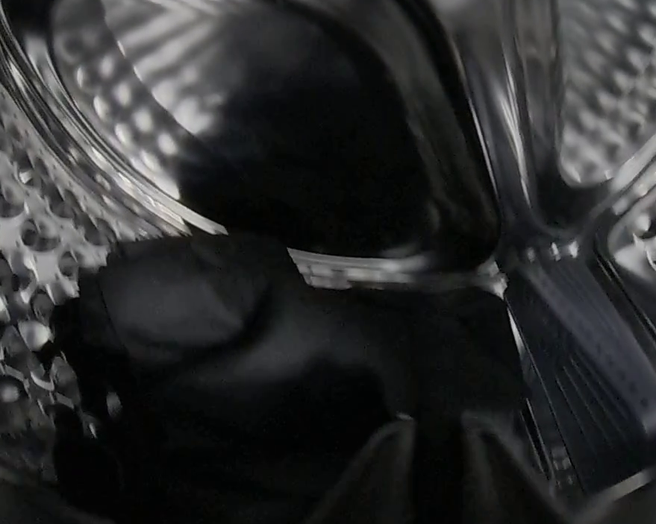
Please give distance of the dark garment at (207,347) from the spot at pixel (172,250). Measure in mm. 52 millimetres
What's the camera's distance to the spot at pixel (113,308)? Measure in mm. 173 millimetres
Can you tell if the dark garment at (207,347) is closer to the camera than the spot at pixel (199,190)? (yes/no) Yes
